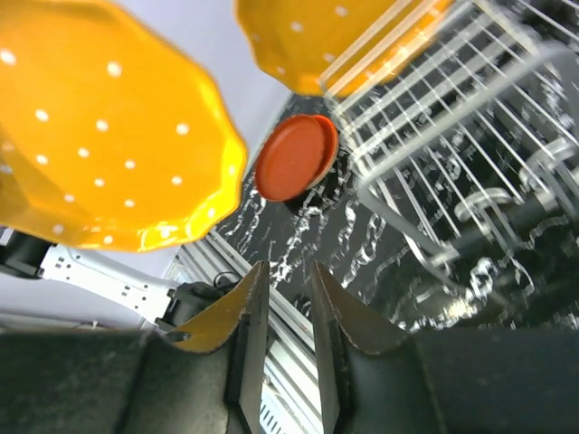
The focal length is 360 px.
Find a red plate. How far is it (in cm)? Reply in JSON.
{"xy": [290, 158], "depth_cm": 67.7}
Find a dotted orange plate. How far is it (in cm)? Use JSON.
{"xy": [123, 153], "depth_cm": 23.0}
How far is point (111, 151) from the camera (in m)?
0.23
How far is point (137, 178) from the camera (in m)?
0.25
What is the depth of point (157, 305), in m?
0.53
